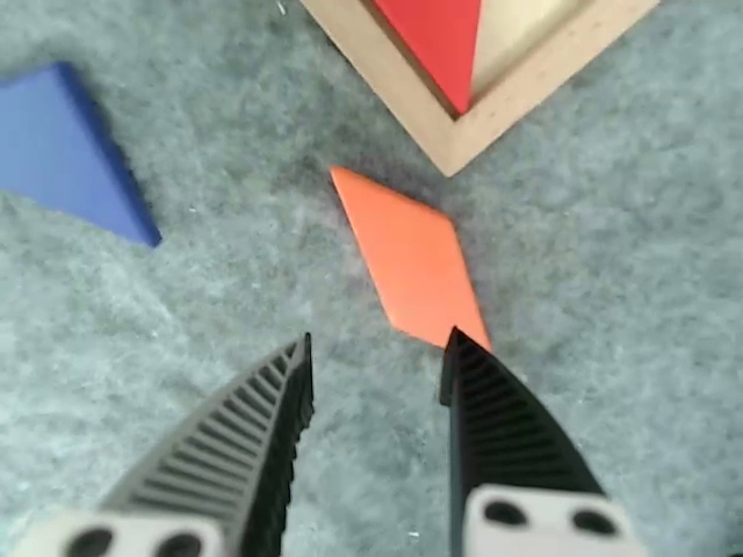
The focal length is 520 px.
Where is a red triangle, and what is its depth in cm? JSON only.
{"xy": [437, 29], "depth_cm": 11.6}
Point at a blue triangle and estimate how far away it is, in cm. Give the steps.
Position in the image: (60, 159)
Edge pixels: (21, 193), (114, 145)
Size in the image = √((114 - 21)² + (193 - 145)²) = 105 px
True size ≈ 2.5 cm
Distance from the camera = focal length · true size / size in the image = 520 · 2.5 / 105 = 12.4 cm
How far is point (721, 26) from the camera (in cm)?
12.9
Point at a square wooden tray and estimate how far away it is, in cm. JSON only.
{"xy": [535, 43], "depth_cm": 12.3}
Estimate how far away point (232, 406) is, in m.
0.098
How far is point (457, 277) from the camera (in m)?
0.146
